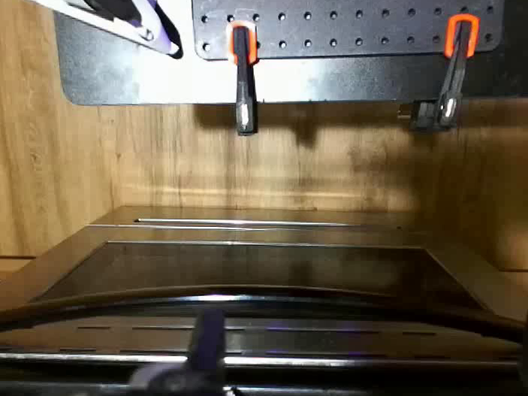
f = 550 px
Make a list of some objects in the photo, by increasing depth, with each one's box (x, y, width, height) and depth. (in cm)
1. black orange clamp: [411, 14, 69, 117], 52.1 cm
2. black orange clamp: [226, 20, 32, 116], 53.8 cm

